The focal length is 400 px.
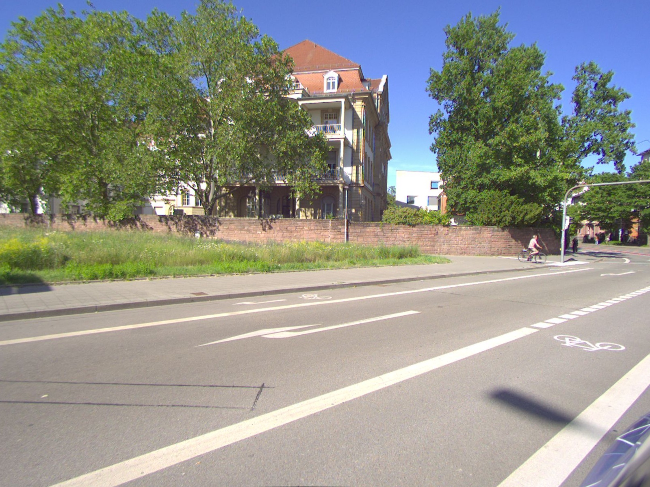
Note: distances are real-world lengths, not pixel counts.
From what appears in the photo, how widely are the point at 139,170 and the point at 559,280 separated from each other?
2592 centimetres

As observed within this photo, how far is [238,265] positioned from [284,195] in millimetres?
34085

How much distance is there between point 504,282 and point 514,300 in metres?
4.50

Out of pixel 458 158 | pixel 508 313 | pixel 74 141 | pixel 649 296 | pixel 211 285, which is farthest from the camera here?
pixel 458 158

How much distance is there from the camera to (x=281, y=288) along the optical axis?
35.9ft

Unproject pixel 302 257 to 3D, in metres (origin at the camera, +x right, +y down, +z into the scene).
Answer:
(-1.03, 0.58, 17.75)

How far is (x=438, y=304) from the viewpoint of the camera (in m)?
9.38

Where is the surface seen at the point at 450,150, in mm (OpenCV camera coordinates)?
(12293, -8752, 40103)

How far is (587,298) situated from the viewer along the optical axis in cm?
1104

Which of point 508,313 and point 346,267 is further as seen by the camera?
point 346,267

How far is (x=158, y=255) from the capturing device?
13.4 m

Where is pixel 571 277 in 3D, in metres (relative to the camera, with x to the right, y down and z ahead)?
(9.82, 1.32, 16.62)

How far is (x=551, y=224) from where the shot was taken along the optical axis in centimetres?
3727

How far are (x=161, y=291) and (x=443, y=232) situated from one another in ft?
82.3

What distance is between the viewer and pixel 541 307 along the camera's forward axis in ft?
30.6

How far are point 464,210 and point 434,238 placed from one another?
2853cm

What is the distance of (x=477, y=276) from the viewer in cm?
1661

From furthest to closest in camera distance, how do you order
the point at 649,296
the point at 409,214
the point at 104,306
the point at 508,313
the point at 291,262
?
the point at 409,214
the point at 291,262
the point at 649,296
the point at 508,313
the point at 104,306

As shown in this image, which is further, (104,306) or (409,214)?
(409,214)

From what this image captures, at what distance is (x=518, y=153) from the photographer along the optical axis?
1306 inches

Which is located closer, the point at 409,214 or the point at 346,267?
the point at 346,267

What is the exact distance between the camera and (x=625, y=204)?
3077 inches

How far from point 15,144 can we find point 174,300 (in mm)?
31427
